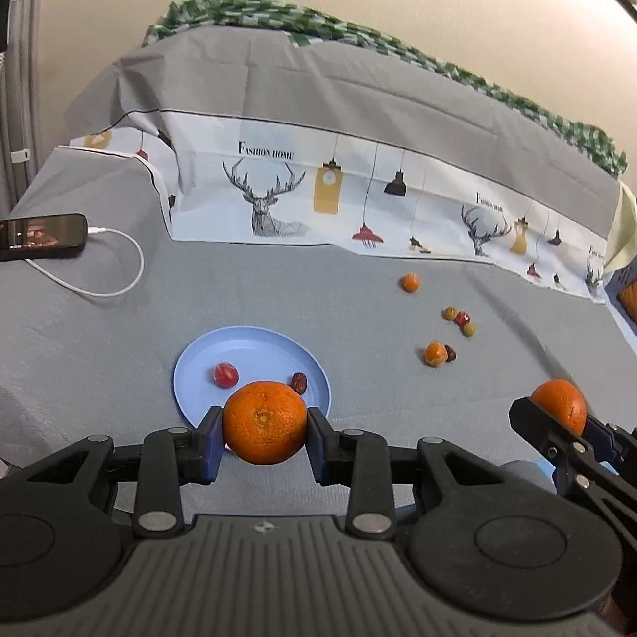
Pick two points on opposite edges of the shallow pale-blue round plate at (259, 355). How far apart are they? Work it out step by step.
Real size ≈ 19.6 cm
Edge pixels: (173, 379), (321, 367)
Size in the image = √((321 - 173)² + (379 - 367)²) = 148 px
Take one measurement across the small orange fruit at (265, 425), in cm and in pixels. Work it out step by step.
Real size ≈ 3.2 cm
Edge pixels: (265, 381), (265, 464)
Size in the image = 464 - 381 = 83 px
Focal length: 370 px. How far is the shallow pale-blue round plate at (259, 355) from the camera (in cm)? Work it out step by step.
Depth = focal length · real size / size in the image = 370 · 19.6 / 148 = 49.0 cm
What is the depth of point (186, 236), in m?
0.691
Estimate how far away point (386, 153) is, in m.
0.742
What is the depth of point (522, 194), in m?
0.793
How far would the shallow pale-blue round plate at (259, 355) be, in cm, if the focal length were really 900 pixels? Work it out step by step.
Depth = focal length · real size / size in the image = 900 · 19.6 / 148 = 119.2 cm
